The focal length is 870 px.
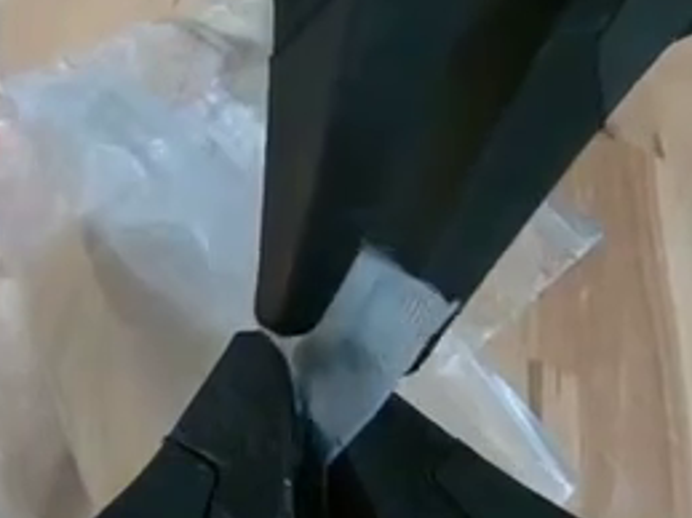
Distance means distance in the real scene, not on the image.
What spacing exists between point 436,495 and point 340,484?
0.011 meters

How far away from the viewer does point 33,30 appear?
0.297 metres

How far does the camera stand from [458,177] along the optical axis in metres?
0.098

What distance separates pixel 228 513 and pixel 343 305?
0.036 meters

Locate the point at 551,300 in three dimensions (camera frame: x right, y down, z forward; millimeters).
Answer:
(70, 14, 316)

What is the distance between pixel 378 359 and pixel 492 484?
0.022 meters

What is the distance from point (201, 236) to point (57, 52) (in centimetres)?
9.0

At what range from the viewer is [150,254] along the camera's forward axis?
26.0cm

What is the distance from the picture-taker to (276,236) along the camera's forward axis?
3.89 inches

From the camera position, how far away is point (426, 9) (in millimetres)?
94

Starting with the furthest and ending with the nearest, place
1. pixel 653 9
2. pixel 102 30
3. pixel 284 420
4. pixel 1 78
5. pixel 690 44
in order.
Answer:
pixel 690 44 → pixel 102 30 → pixel 1 78 → pixel 653 9 → pixel 284 420

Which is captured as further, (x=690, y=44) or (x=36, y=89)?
(x=690, y=44)

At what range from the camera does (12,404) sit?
0.215 metres

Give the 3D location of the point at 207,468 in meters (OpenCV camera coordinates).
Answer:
(-0.011, 0.017, 0.069)

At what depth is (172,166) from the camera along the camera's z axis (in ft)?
0.934

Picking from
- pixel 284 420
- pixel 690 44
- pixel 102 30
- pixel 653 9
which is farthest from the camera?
pixel 690 44

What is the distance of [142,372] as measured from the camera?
236 millimetres

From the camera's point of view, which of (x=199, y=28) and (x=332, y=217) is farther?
(x=199, y=28)

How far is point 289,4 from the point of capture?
0.110 meters

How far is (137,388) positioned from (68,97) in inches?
4.36

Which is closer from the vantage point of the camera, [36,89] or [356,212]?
[356,212]

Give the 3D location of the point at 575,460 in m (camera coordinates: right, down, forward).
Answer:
(0.068, 0.061, 0.278)

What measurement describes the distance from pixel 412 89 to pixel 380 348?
2.9 cm
